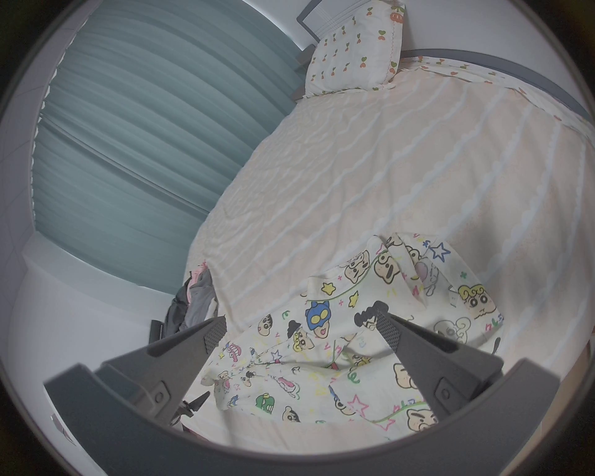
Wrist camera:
Prompt: Which of the surface at (159, 237) and the surface at (302, 190) is at the greater distance from the camera?
Response: the surface at (159, 237)

Prompt: Which of the surface at (255, 117) and the surface at (319, 136) is at the greater distance from the camera?
Response: the surface at (255, 117)

Prompt: Which of the surface at (292, 359) and the surface at (188, 114) is at the greater distance from the camera?
Response: the surface at (188, 114)

Prompt: How far is the surface at (358, 321) from me, looking through this camera?
Response: roughly 17.2 centimeters

